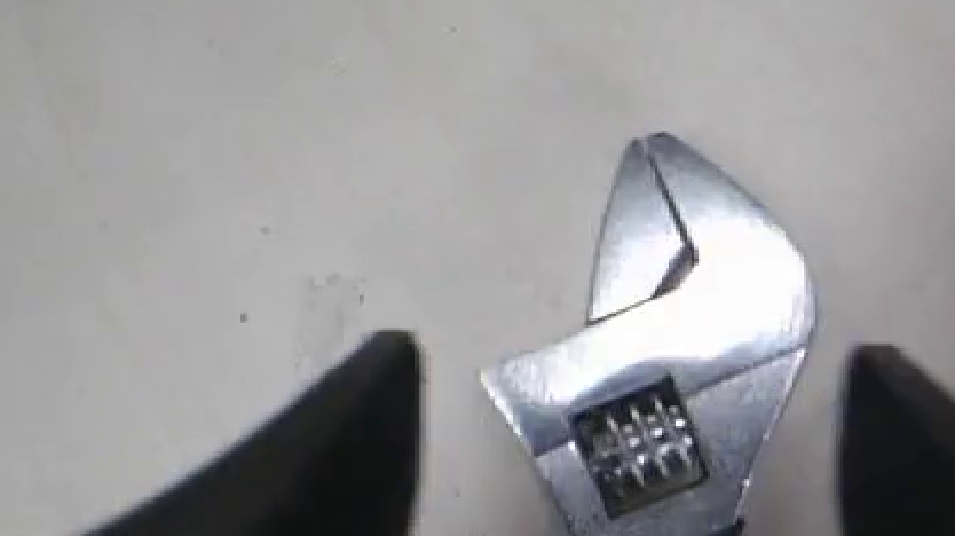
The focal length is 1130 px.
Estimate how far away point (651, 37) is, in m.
0.189
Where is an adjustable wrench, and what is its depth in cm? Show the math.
Position in the image: (665, 395)
Endpoints: (494, 402), (752, 465)
Size in pixels = √((752 − 494)² + (465 − 402)²) = 266 px
Real size ≈ 4.0 cm
Depth = focal length × real size ÷ size in pixels = 1130 × 4.0 ÷ 266 = 17.0 cm
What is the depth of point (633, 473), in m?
0.167
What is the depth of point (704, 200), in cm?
17.9
